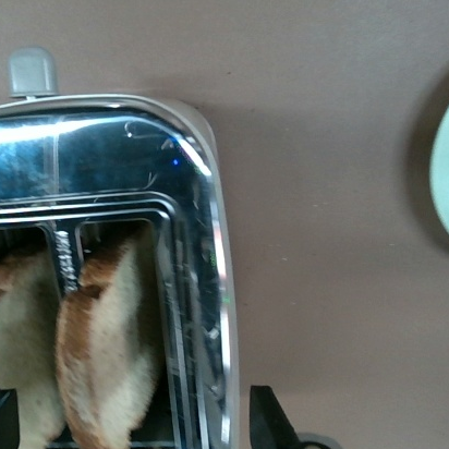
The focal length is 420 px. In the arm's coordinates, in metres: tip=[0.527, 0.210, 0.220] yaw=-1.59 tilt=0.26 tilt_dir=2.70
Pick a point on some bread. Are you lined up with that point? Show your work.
Bread: pixel (109, 349)
Going straight down, the gripper lands at: (156, 318)
Gap right in the picture ≈ -0.018 m
Gap up in the picture ≈ 0.003 m
Picture right, in the arm's axes = (cos(yaw), sin(yaw)) = (cos(-1.59), sin(-1.59)) = (-0.019, -1.000)
Picture up, in the arm's axes = (-sin(yaw), cos(yaw)) = (1.000, -0.019)
Move = gap right · picture right + gap up · picture up = -0.018 · (-0.019, -1.000) + 0.003 · (1.000, -0.019) = (0.003, 0.018) m
Goal = tip + move = (0.527, 0.210) + (0.003, 0.018) = (0.530, 0.228) m
Length of the move = √(0.003² + 0.018²) = 0.018 m
Lined up (within 0.02 m)? 0.018 < 0.02, so yes
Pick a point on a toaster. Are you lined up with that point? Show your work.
Toaster: pixel (46, 169)
Going straight down, the gripper lands at: (156, 318)
Gap right in the picture ≈ -0.046 m
Gap up in the picture ≈ 0.082 m
Picture right, in the arm's axes = (cos(yaw), sin(yaw)) = (cos(-1.59), sin(-1.59)) = (-0.019, -1.000)
Picture up, in the arm's axes = (-sin(yaw), cos(yaw)) = (1.000, -0.019)
Move = gap right · picture right + gap up · picture up = -0.046 · (-0.019, -1.000) + 0.082 · (1.000, -0.019) = (0.083, 0.044) m
Goal = tip + move = (0.527, 0.210) + (0.083, 0.044) = (0.610, 0.254) m
Length of the move = √(0.083² + 0.044²) = 0.094 m
Lined up (within 0.02 m)? 0.094 ≥ 0.02, so no
